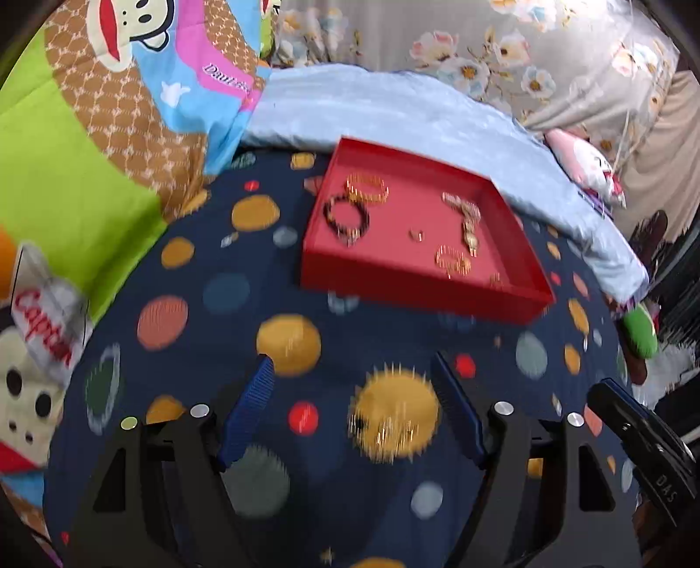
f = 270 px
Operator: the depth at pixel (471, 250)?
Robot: 12.0 inches.
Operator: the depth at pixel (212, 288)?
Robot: 8.2 inches.
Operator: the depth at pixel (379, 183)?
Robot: 13.9 inches.
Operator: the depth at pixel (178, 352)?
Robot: 6.6 inches.
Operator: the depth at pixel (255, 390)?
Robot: 3.7 inches.
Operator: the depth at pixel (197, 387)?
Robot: 6.1 inches.
